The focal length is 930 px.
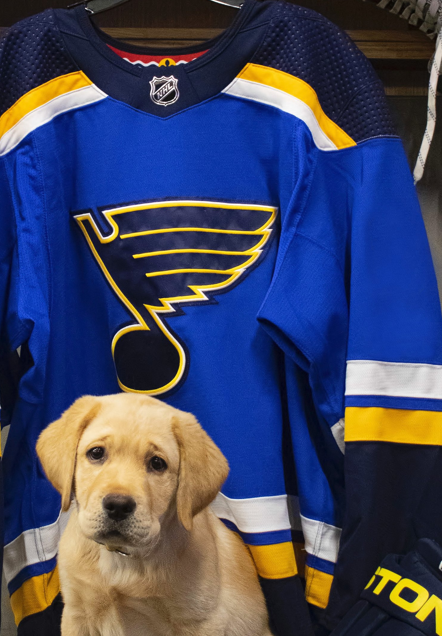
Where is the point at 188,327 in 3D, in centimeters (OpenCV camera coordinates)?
(-5, 1, 140)

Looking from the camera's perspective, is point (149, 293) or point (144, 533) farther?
point (149, 293)

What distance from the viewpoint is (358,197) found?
1.41 metres

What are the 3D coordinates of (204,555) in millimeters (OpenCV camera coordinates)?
(-22, 318, 1230)

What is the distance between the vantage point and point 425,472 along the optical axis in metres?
1.34

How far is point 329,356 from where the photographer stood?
1.38m

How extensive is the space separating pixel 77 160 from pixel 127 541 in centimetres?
65

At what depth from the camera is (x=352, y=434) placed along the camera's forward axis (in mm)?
1336

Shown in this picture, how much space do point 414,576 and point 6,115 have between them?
0.91 metres

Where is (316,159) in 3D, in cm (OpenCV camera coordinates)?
(14, -24, 142)

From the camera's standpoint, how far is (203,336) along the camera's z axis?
140 cm

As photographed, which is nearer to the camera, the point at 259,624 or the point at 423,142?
the point at 259,624

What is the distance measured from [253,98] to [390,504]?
645 millimetres

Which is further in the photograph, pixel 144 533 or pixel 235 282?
pixel 235 282

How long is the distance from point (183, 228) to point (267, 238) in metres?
0.13

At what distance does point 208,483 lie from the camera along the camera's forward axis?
1.19 meters

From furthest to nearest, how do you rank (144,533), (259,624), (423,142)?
1. (423,142)
2. (259,624)
3. (144,533)

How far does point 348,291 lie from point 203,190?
0.27 metres

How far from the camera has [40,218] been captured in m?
1.41

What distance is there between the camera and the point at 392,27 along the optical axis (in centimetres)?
175

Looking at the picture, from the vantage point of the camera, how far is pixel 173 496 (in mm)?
1174

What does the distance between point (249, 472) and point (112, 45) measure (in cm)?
71

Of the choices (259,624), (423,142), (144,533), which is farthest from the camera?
(423,142)
